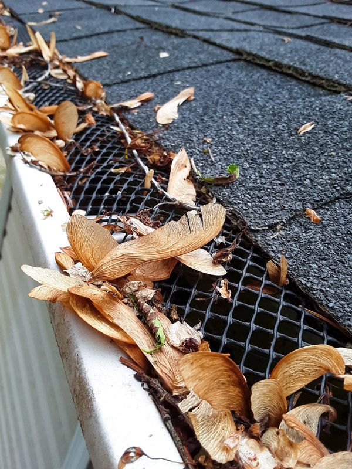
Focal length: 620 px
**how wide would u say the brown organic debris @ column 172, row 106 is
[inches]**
About 0.5 inches.

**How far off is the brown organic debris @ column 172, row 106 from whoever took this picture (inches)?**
16.9 inches or so.

